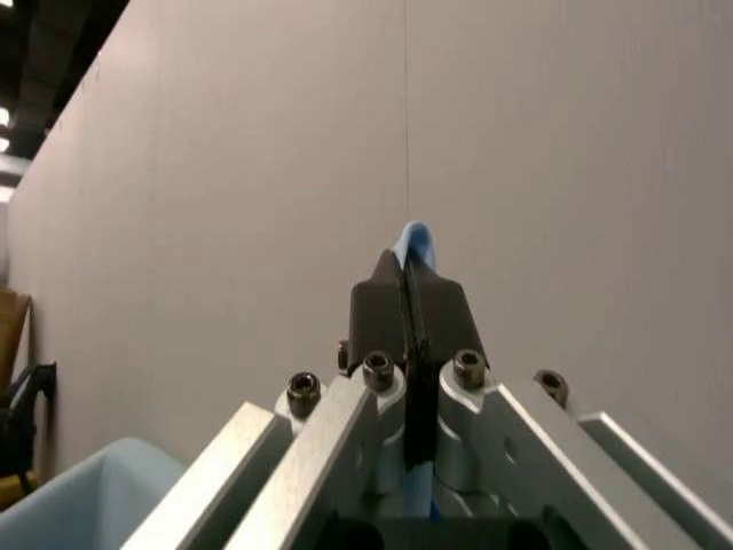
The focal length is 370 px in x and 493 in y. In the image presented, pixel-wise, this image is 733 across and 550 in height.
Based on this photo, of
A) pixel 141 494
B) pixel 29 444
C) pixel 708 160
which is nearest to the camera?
pixel 708 160

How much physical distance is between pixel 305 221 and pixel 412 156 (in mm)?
267

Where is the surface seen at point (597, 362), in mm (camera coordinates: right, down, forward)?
(275, 76, 431)

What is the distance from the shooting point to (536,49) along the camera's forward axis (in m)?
0.477

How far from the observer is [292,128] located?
2.618 feet

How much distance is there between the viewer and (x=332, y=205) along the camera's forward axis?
28.03 inches

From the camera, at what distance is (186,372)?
43.38 inches

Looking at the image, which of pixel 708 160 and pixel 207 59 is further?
pixel 207 59

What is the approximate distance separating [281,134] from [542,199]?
0.564m

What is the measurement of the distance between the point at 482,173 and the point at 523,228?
3.27 inches

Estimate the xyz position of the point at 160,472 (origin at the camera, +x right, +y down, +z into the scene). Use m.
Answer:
(-0.598, 0.434, 1.085)

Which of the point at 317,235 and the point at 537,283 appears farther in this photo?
the point at 317,235

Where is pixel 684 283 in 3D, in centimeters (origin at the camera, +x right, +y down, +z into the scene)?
(33.3, 0.5, 38.0)

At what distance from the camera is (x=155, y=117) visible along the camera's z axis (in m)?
1.299

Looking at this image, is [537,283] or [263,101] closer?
[537,283]

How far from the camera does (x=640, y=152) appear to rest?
405mm

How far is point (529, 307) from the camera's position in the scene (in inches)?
19.00

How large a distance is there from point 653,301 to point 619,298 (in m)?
0.031

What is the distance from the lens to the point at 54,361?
2.337m

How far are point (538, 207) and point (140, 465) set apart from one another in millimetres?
1236

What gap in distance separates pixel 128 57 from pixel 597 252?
176.9 cm

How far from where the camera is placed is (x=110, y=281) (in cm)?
159.2

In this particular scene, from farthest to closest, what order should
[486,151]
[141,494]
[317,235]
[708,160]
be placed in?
[141,494] > [317,235] > [486,151] > [708,160]
